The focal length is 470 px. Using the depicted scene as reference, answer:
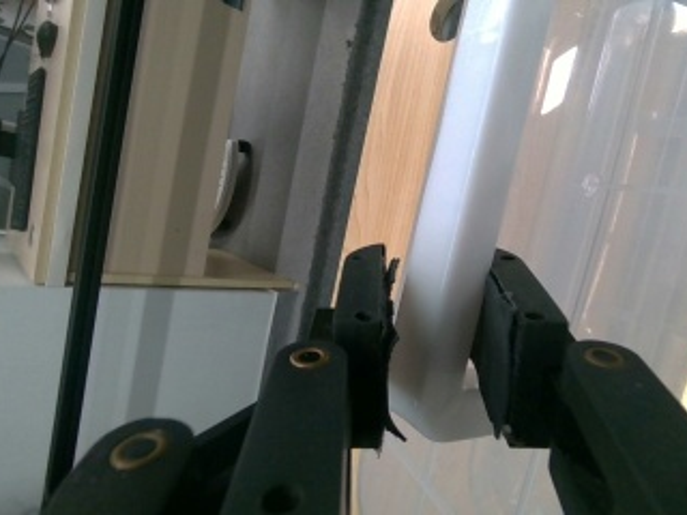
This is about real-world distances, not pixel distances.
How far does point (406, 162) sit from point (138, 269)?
1071mm

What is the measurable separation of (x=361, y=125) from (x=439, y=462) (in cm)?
118.3

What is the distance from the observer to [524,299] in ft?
0.276

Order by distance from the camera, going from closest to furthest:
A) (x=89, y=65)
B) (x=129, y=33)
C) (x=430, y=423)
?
1. (x=430, y=423)
2. (x=129, y=33)
3. (x=89, y=65)

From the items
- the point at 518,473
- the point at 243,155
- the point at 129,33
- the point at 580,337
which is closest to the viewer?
the point at 580,337

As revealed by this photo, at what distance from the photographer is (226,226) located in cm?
204.2

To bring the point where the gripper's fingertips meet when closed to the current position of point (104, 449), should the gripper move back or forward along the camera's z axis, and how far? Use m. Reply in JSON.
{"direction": "back", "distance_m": 0.051}

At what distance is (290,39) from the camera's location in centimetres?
176.8

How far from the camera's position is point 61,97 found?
44.63 inches

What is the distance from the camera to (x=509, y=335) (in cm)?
8.1

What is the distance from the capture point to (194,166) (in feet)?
4.424

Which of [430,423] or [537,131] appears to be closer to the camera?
[430,423]

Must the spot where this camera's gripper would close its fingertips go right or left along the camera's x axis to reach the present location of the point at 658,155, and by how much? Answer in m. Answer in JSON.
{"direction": "right", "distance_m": 0.179}

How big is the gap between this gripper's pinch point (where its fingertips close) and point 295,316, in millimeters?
1522

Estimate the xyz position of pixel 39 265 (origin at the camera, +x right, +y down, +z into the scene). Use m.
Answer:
(-0.726, 0.018, 1.176)

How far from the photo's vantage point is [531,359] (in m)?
0.078

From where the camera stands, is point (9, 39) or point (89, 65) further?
point (9, 39)

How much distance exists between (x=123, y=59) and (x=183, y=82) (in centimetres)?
42.0

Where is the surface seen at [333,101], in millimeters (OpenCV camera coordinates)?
(-28, -511, 1534)

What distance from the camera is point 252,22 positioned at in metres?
2.020

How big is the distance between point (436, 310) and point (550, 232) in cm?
26.6

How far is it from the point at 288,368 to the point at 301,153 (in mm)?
1632

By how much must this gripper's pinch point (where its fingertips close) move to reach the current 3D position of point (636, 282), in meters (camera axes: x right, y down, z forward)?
(0.167, 0.008, 0.168)

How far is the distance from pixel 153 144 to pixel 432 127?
1045 millimetres

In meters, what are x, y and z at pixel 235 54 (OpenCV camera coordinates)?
(-0.307, -0.581, 1.357)

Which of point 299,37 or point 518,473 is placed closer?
point 518,473

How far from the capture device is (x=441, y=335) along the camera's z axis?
9.9cm
